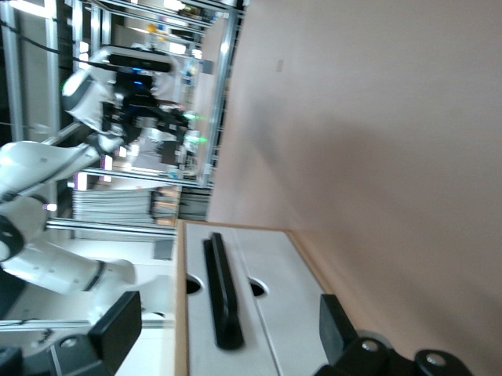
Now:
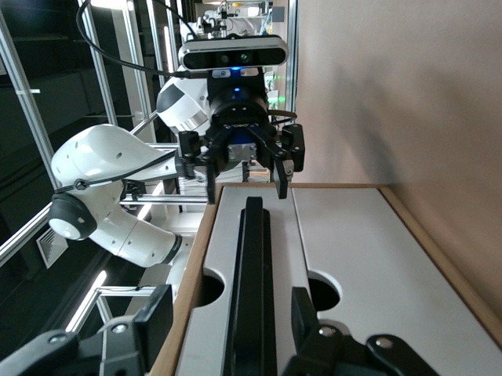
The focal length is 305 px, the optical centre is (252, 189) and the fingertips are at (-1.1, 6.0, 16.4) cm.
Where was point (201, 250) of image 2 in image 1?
[183, 263]
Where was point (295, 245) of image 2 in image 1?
[239, 264]
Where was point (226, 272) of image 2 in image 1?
[201, 277]
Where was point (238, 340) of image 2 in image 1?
[228, 302]
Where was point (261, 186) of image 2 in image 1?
[212, 225]
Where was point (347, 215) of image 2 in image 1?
[268, 248]
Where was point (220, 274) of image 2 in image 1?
[197, 278]
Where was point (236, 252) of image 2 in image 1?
[206, 266]
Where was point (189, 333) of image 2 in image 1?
[189, 306]
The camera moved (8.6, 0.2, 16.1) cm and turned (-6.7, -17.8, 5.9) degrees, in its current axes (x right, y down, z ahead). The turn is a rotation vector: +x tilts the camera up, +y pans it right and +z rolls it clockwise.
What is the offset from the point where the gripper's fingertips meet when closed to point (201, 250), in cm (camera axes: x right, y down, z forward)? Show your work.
In image 1: (183, 263)
Lens distortion: small
Without the rotation = (183, 263) rotated by (6.7, 17.8, -5.9) degrees = (285, 227)
Shift in x = 285 - 201 = 84 px
Pixels from centre = 285 - 252 = 33 px
Depth = (focal length · move right - pixels from centre · move ahead) / shift = (305 · 8.6 - 33 · 16.1) / 84 = (2623 - 531.3) / 84 = 2091.7 / 84 = 24.9 cm
Right of the camera = (x - centre x) · depth / focal length = (201 - 252) · 24.9 / 305 = -4.2 cm
Down from the camera = (y - centre y) · depth / focal length = (250 - 189) · 24.9 / 305 = 5.0 cm
From the fingertips = (right, down, depth) - fingertips = (-4.2, 5.0, 24.9) - (-1.1, 6.0, 16.4) = (-3.1, -1.0, 8.5) cm
Would the fingertips close on that exact spot? no
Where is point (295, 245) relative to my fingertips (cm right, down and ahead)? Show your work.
In image 1: (239, 264)
Lens distortion: small
Without the rotation = (239, 264) rotated by (6.7, 17.8, -5.9) degrees = (341, 225)
Shift in x = 341 - 295 = 46 px
Pixels from centre = 341 - 252 = 89 px
Depth = (focal length · move right - pixels from centre · move ahead) / shift = (305 · 8.6 - 89 · 16.1) / 46 = (2623 - 1432.9) / 46 = 1190.1 / 46 = 25.9 cm
Right of the camera = (x - centre x) · depth / focal length = (295 - 252) · 25.9 / 305 = 3.7 cm
Down from the camera = (y - centre y) · depth / focal length = (245 - 189) · 25.9 / 305 = 4.8 cm
From the fingertips = (right, down, depth) - fingertips = (3.7, 4.8, 25.9) - (-1.1, 6.0, 16.4) = (4.8, -1.2, 9.5) cm
Would the fingertips close on that exact spot? no
